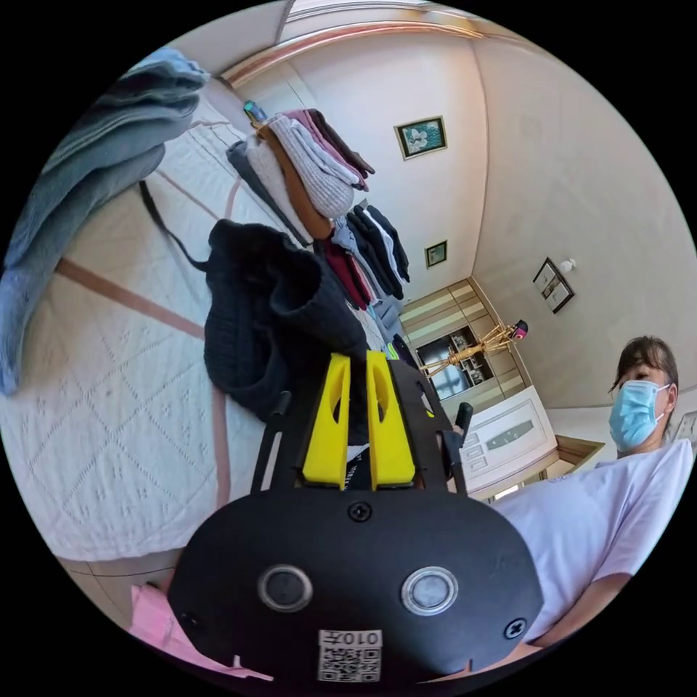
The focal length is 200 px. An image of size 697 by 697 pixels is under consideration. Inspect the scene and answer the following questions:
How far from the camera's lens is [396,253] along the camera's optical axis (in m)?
0.93

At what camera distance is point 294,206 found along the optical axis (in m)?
0.58

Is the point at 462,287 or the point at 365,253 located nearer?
the point at 365,253

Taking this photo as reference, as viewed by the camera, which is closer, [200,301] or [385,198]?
[200,301]

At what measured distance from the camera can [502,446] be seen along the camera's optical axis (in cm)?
265.4

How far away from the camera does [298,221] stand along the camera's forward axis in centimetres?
64.6

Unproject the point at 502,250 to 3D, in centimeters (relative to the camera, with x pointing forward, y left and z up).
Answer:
(321.4, -320.3, 219.3)

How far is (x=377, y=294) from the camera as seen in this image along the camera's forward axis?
110.9cm

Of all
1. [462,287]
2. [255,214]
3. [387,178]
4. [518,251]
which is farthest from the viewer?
[462,287]

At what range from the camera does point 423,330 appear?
18.105ft

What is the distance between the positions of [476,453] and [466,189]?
460.0cm

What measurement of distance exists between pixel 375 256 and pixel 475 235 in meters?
4.53

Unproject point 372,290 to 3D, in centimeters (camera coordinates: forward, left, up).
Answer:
(108.3, -12.7, 36.0)

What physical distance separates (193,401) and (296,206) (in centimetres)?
70.8

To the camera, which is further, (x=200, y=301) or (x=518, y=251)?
(x=518, y=251)

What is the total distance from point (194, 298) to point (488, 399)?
227.50 inches

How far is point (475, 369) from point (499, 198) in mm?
4157

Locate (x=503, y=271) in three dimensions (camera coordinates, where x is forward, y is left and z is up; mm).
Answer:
(3566, -3442, 1891)

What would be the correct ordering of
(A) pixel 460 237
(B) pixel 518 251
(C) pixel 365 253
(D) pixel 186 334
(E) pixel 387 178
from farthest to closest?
(A) pixel 460 237 > (B) pixel 518 251 > (E) pixel 387 178 > (C) pixel 365 253 > (D) pixel 186 334

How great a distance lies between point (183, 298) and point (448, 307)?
19.930 feet

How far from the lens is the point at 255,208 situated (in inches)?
17.78

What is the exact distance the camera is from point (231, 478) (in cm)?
16.7

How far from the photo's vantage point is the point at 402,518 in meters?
0.04
